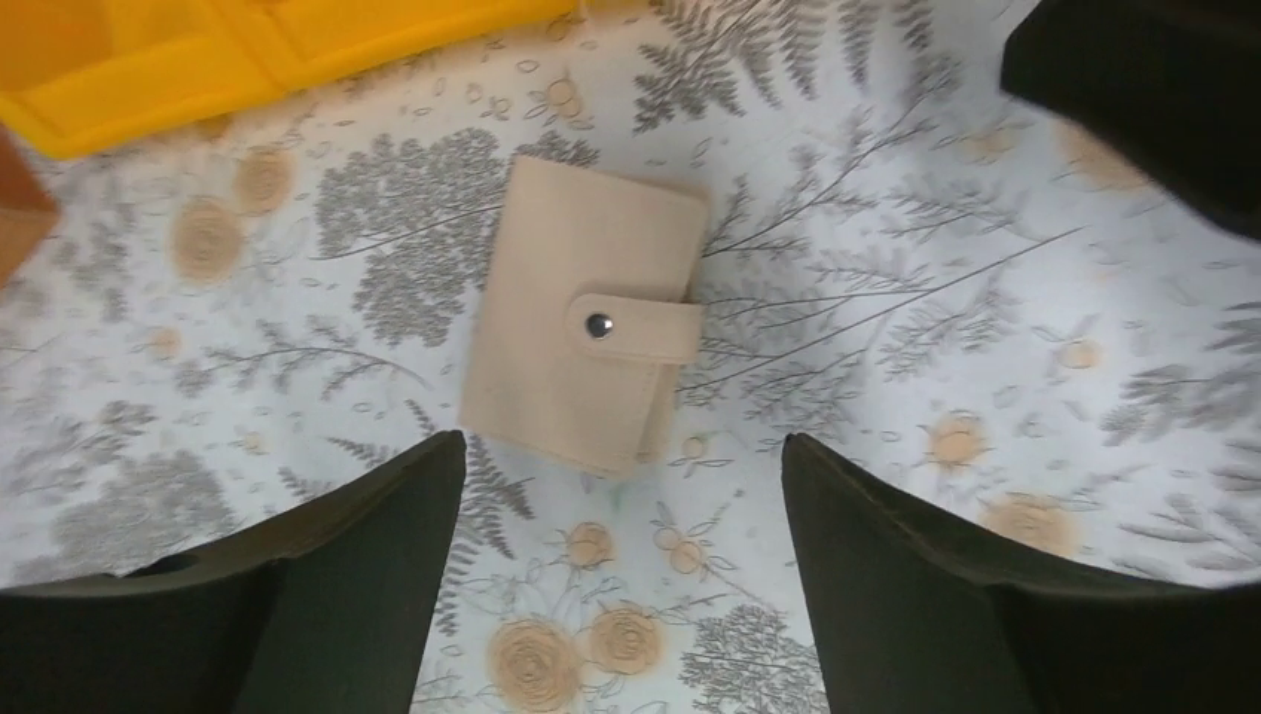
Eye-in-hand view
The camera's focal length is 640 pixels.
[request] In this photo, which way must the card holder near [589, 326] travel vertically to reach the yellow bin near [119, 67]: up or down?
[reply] up
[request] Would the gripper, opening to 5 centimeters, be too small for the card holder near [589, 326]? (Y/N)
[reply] Y
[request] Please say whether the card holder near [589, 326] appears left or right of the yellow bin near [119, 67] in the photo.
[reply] right
